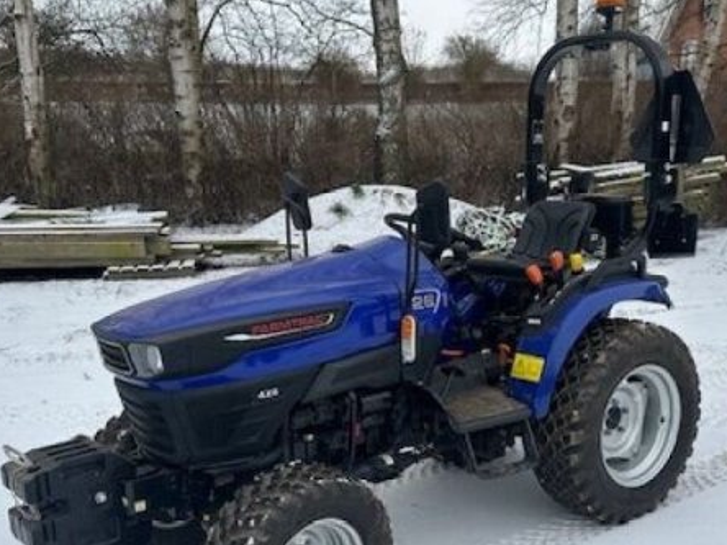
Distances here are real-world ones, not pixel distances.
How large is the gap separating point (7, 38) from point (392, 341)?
57.3 feet

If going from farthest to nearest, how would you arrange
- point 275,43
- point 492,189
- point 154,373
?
point 275,43, point 492,189, point 154,373

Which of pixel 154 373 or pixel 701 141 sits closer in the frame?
pixel 154 373

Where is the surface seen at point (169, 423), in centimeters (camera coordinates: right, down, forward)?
(-58, 45, 272)

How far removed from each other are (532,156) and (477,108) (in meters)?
8.17

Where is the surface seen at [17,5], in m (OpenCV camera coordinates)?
(-3.49, -2.68, 9.76)

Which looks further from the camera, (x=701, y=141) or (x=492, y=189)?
(x=492, y=189)

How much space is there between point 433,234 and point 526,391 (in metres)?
0.82

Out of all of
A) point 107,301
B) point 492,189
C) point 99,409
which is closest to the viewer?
point 99,409

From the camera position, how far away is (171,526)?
295 centimetres

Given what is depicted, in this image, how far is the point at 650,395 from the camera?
3644 mm

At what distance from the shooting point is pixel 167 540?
9.93ft

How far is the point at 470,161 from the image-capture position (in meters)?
11.5

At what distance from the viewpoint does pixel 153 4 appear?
51.1 feet

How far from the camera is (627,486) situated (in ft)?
11.3

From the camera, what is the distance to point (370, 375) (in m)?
2.97

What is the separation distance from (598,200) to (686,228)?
36 cm

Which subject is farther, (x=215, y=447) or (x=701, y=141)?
(x=701, y=141)

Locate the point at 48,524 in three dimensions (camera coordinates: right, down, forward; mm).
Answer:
(-933, 749, 2700)

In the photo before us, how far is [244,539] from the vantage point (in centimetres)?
251

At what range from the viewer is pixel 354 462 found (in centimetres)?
307

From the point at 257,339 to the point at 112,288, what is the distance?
18.7 ft

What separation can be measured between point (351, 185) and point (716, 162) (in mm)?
4427
